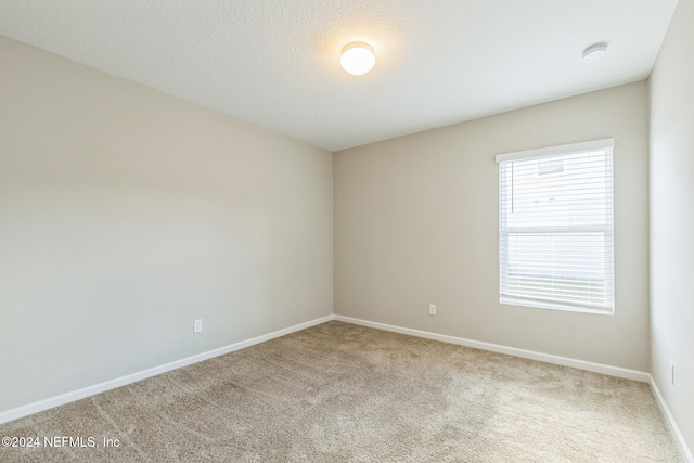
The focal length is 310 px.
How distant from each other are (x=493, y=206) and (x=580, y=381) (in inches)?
67.0

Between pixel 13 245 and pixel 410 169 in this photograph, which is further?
pixel 410 169

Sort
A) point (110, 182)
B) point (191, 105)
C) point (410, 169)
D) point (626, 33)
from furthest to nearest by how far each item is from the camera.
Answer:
1. point (410, 169)
2. point (191, 105)
3. point (110, 182)
4. point (626, 33)

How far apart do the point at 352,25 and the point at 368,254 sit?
287cm

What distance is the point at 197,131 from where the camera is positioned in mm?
3027

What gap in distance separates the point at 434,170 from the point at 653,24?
2.05 metres

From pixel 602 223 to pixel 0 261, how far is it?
4528 mm

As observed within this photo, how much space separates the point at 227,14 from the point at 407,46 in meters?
1.15

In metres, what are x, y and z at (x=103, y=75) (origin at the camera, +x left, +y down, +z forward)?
(1.92, -1.23, 2.44)

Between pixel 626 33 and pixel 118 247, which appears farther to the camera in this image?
pixel 118 247

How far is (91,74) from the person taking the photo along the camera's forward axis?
2.38 m

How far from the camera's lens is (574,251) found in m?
2.83

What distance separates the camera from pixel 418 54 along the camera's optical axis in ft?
7.24

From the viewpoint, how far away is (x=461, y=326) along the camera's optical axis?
3.47 meters

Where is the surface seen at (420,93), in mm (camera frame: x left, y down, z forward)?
(-664, -1249, 2803)

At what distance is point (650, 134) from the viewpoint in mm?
2467

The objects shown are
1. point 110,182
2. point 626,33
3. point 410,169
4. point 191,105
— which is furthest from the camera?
point 410,169

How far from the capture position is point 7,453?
1.70 metres

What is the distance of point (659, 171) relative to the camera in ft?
7.16

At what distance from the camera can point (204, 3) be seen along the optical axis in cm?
174

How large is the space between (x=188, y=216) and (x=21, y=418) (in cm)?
177

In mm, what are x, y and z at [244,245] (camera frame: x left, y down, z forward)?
(1143, 157, 3445)

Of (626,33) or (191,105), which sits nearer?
(626,33)
